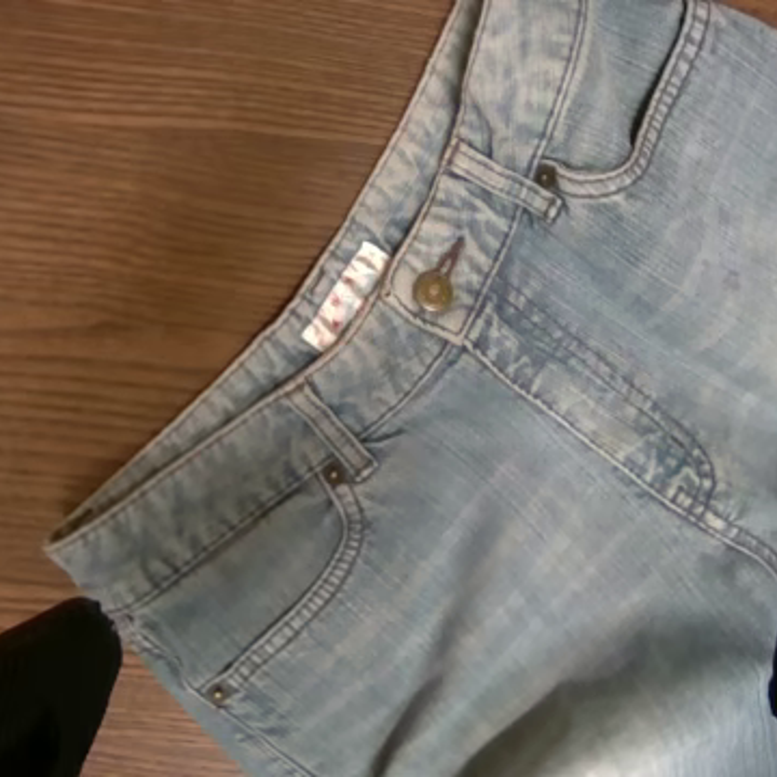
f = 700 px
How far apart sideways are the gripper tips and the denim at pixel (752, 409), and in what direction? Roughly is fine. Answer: right: 6 in
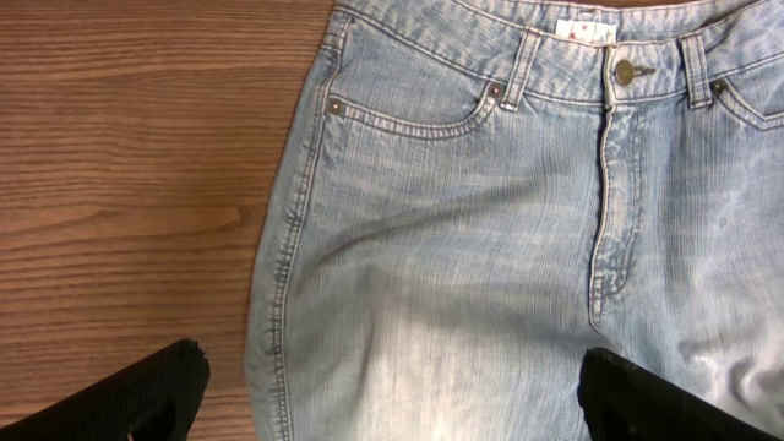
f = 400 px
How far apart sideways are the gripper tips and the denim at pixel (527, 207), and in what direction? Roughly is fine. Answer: right: 4 in
